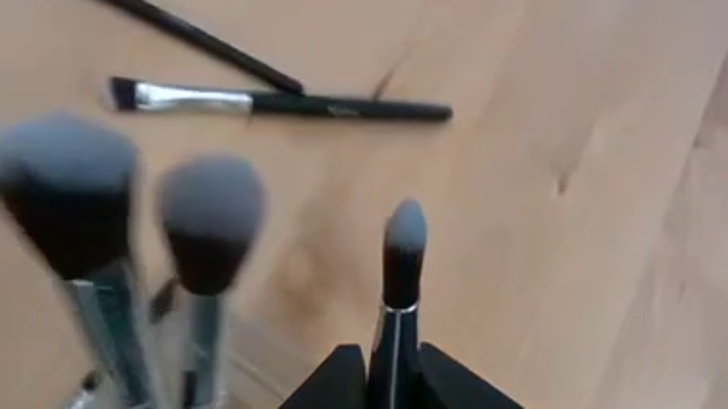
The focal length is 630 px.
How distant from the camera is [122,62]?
0.758 ft

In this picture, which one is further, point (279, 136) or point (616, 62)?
point (616, 62)

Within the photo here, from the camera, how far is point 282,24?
0.255 m

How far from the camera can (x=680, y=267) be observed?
288 millimetres

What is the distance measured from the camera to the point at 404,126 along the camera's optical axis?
261 millimetres

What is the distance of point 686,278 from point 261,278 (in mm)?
189

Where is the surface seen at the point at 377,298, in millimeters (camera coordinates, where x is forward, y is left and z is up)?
(240, -5, -36)

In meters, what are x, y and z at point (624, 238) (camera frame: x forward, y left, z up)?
(0.282, -0.112, -0.015)

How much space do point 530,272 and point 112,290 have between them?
193mm

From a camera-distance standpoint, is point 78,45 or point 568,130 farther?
point 568,130

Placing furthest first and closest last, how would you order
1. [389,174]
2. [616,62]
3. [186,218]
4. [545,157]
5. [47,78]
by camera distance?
[616,62] → [545,157] → [389,174] → [47,78] → [186,218]

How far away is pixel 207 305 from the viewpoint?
0.125 meters

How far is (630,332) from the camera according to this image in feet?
0.892

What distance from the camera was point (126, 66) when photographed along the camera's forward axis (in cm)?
23.1

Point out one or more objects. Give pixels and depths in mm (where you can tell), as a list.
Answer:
- slim dark brush [400,265]
- metal collar [385,350]: 95 mm

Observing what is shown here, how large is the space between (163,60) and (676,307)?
239mm

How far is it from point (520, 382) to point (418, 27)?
0.500 ft

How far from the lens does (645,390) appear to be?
26.8 cm
